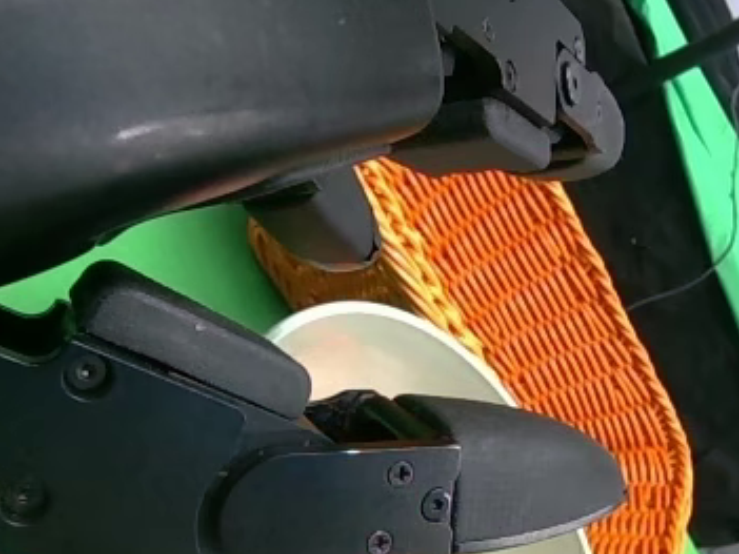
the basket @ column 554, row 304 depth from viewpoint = 458 mm
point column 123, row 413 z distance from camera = 75 mm
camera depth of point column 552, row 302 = 458 mm
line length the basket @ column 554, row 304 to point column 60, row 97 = 423 mm
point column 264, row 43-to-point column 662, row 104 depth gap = 775 mm
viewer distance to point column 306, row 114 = 68 mm
